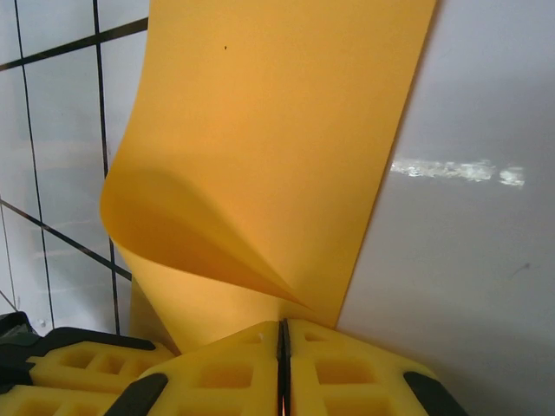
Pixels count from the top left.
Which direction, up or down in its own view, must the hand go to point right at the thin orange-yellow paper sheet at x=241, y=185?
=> Up.
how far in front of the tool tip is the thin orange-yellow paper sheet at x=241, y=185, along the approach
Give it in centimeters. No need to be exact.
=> 2 centimeters.
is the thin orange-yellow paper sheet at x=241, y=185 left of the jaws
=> Yes.
